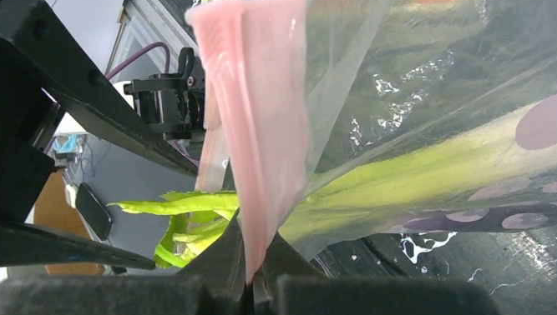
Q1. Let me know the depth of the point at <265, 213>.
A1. 101 mm.

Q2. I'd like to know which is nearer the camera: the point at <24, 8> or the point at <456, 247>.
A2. The point at <24, 8>.

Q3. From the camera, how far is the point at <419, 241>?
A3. 386 mm.

